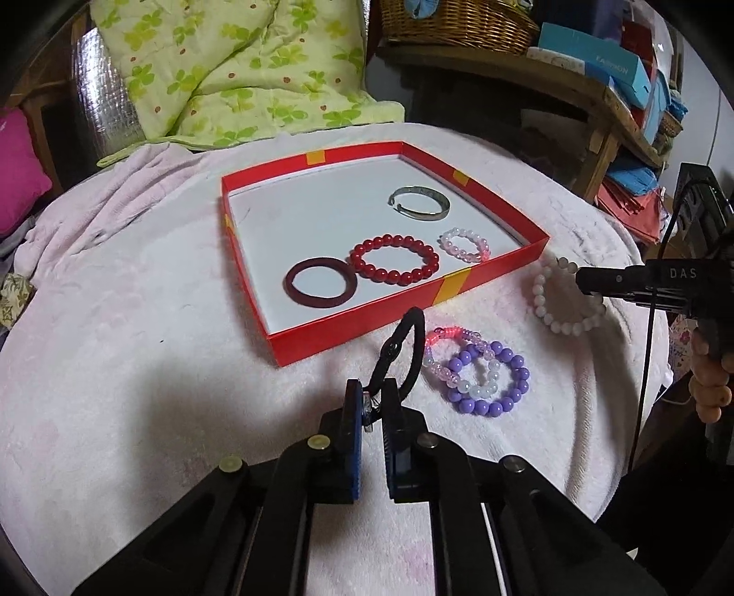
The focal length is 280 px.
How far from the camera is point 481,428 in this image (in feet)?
0.480

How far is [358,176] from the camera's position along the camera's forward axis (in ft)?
1.053

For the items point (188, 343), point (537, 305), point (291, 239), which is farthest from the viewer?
point (291, 239)

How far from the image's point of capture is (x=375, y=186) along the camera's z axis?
30.4cm

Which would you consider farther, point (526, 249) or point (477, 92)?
point (477, 92)

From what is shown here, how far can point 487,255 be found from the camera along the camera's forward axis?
23.1 centimetres

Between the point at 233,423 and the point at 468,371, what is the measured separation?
148 millimetres

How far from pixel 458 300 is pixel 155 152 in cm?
57.1

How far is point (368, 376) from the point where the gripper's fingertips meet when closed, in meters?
0.036

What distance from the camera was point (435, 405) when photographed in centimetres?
15.5

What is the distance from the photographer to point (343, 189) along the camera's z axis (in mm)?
297

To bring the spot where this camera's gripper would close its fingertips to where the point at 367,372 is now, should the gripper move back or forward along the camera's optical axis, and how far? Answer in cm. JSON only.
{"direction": "forward", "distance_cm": 3.8}

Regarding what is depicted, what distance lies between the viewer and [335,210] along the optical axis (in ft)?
0.873

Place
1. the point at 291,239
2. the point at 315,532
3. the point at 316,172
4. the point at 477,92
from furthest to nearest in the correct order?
the point at 477,92
the point at 316,172
the point at 291,239
the point at 315,532

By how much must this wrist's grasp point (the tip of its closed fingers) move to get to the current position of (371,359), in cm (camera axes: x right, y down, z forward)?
(0.4, -0.7, 4.3)

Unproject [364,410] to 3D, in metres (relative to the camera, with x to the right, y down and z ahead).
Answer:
(-0.001, 0.038, 0.107)

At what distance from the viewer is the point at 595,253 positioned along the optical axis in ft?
0.894

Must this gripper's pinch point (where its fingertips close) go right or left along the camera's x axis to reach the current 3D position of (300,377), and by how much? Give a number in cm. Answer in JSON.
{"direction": "left", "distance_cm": 4.0}

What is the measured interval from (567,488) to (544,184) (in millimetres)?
493

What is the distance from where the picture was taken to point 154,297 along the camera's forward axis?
20.3 cm

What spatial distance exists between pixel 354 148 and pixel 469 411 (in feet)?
1.163

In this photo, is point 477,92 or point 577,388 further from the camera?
point 477,92

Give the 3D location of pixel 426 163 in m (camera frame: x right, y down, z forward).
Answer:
(0.083, -0.208, 0.342)

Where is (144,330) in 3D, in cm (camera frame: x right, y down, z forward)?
(-18.5, 1.3, 18.1)

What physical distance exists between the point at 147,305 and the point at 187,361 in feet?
0.287

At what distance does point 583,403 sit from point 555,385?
3.0 centimetres

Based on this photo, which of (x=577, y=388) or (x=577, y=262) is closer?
(x=577, y=388)
